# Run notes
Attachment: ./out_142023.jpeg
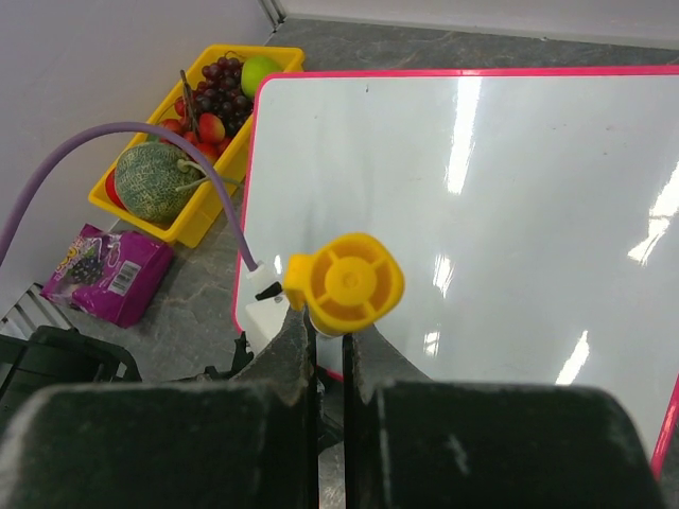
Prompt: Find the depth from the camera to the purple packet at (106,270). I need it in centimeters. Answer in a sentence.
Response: By my estimate, the purple packet at (106,270) is 58cm from the camera.

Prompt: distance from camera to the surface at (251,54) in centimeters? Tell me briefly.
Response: The depth of the surface at (251,54) is 72cm.

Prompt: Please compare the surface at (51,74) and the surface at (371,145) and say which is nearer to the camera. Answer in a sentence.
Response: Of the surface at (371,145) and the surface at (51,74), the one nearer the lens is the surface at (371,145).

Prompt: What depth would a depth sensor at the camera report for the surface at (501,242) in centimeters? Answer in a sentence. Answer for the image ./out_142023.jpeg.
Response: The image puts the surface at (501,242) at a depth of 32cm.

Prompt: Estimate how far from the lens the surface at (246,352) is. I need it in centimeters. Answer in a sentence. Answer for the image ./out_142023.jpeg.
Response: The distance from the camera to the surface at (246,352) is 35cm.

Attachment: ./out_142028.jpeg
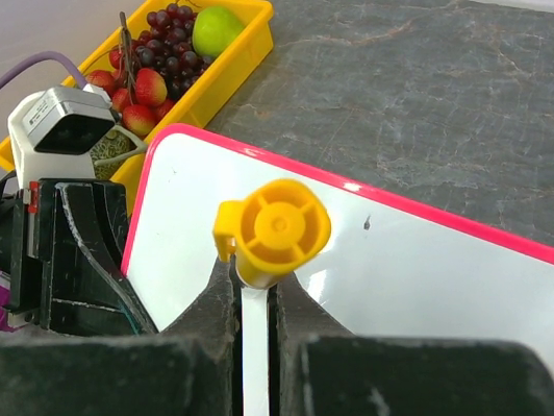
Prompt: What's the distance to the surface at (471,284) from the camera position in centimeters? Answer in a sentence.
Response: The camera sees the surface at (471,284) at a depth of 16cm.

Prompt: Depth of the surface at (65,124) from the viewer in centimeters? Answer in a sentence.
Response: Seen from the camera, the surface at (65,124) lies at a depth of 25cm.

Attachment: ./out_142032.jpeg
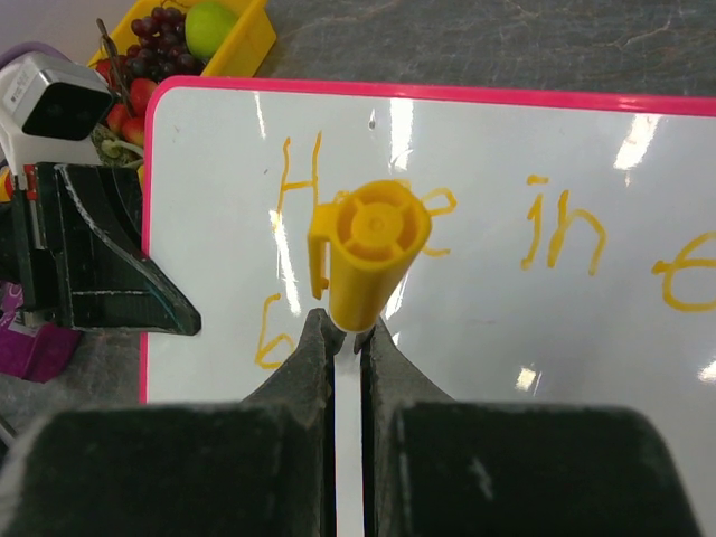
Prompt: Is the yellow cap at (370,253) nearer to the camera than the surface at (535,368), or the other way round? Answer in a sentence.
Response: The surface at (535,368) and the yellow cap at (370,253) differ in depth, and the closer of them is the yellow cap at (370,253).

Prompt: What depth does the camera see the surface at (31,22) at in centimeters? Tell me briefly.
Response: From the lens, the surface at (31,22) is about 57cm away.

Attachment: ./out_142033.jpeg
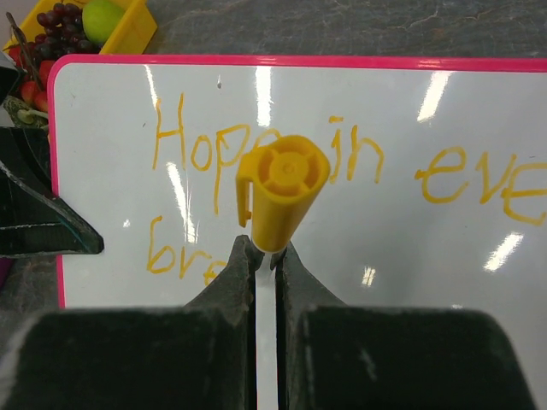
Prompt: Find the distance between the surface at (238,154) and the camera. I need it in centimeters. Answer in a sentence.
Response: The distance between the lens and the surface at (238,154) is 20cm.

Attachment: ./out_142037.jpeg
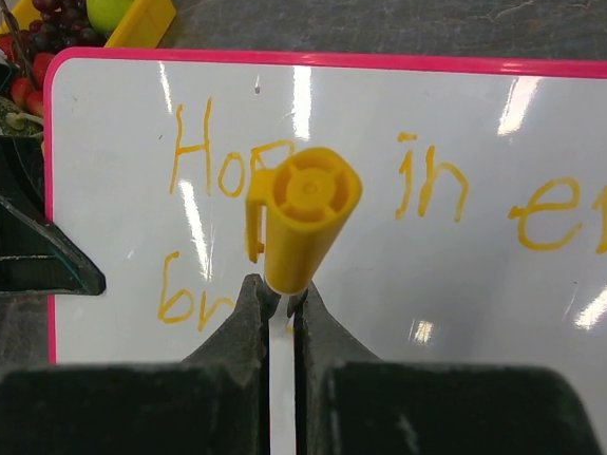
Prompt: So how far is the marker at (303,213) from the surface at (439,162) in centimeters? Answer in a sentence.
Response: Taking depth into account, the marker at (303,213) and the surface at (439,162) are 13cm apart.

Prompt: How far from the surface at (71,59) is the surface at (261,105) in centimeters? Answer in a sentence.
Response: The actual distance between the surface at (261,105) and the surface at (71,59) is close to 12cm.

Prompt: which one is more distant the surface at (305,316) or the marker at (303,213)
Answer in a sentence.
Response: Seen from the camera, of the surface at (305,316) and the marker at (303,213) the further one is the surface at (305,316).

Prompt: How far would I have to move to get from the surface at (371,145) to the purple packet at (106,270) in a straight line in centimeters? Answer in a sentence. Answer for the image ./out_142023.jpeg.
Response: Measured in 3D, the distance from the surface at (371,145) to the purple packet at (106,270) is 43cm.

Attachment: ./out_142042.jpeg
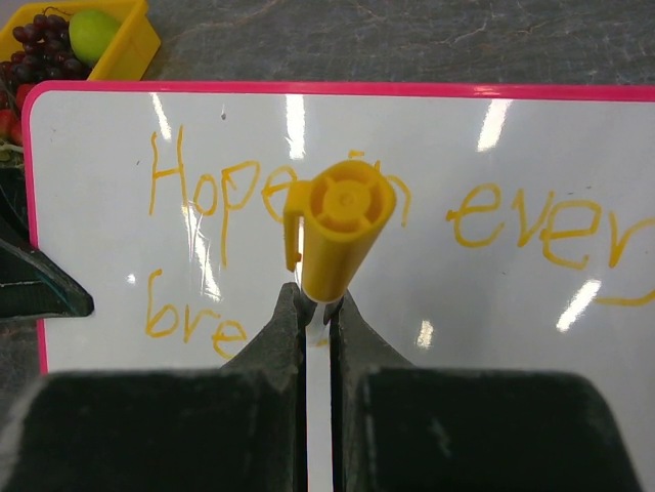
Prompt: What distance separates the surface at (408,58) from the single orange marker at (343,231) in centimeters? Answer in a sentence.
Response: As the crow flies, the surface at (408,58) to the single orange marker at (343,231) is 44cm.

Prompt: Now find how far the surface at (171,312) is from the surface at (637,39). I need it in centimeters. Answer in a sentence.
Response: The segment joining the surface at (637,39) and the surface at (171,312) has a length of 47cm.

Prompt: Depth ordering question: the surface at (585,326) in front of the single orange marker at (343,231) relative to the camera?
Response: No.

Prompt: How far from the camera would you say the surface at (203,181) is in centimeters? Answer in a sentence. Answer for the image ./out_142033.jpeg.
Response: The surface at (203,181) has a depth from the camera of 21cm.

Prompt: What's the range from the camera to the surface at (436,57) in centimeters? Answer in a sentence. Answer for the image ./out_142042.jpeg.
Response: In camera coordinates, the surface at (436,57) has a depth of 43cm.

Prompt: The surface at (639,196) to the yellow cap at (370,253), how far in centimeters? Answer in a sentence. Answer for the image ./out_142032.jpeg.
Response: Measured in 3D, the distance from the surface at (639,196) to the yellow cap at (370,253) is 13cm.

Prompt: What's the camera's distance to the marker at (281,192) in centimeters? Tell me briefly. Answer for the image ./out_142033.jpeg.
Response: The camera is separated from the marker at (281,192) by 6cm.

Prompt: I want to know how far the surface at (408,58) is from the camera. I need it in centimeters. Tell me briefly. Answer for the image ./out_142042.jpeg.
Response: The surface at (408,58) lies at roughly 44cm from the camera.

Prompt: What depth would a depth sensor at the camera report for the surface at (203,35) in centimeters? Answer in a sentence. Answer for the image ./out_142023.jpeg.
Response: Seen from the camera, the surface at (203,35) lies at a depth of 81cm.

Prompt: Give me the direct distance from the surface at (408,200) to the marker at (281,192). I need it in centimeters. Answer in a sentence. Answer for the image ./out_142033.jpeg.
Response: Measured in 3D, the distance from the surface at (408,200) to the marker at (281,192) is 13cm.

